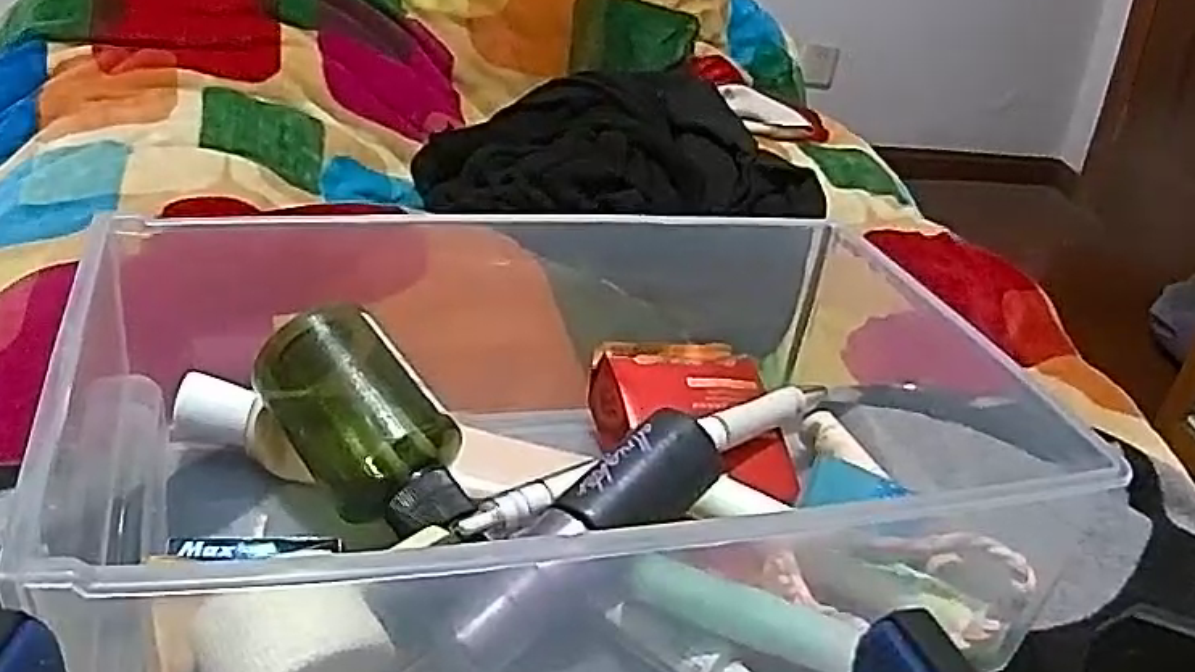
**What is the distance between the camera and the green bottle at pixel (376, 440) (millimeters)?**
264

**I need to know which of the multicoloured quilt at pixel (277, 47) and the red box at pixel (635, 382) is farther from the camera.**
multicoloured quilt

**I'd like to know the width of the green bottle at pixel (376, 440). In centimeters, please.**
3.9

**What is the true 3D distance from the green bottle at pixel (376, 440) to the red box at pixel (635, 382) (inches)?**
3.8

